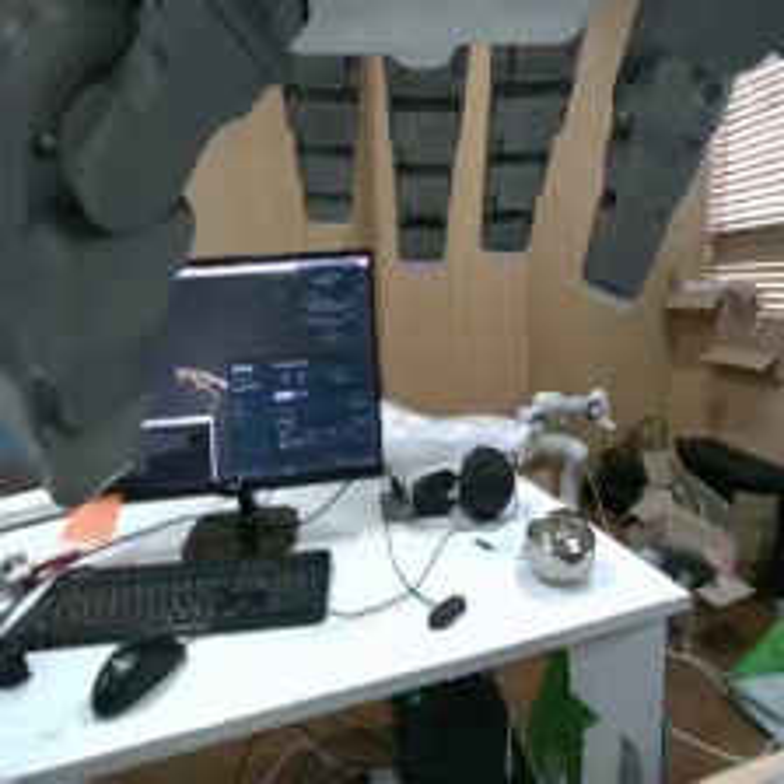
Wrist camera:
Would you say the shiny bowl at x=561, y=547 is wider than 4.5 centimeters?

yes

which is deeper the keyboard at x=173, y=596 or the white desk at x=404, y=652

the keyboard

Need depth of the monitor at x=264, y=369 from the camera.

89.3 centimeters

I'd like the distance from the camera to the mouse at x=138, y=673.

56.2 centimeters

